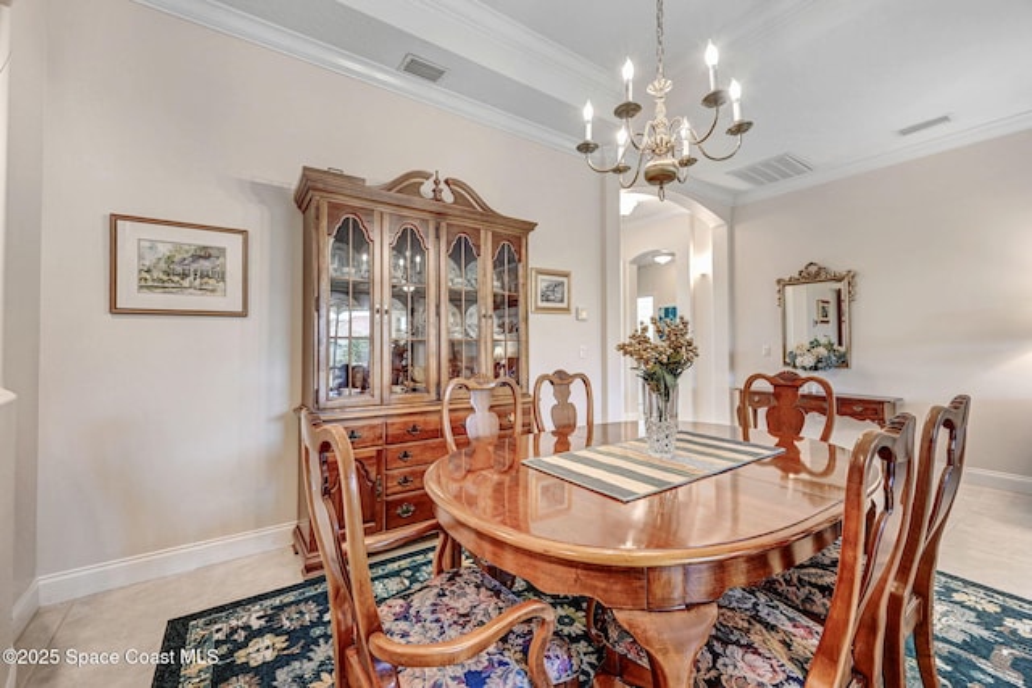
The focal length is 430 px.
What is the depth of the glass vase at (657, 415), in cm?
166.8
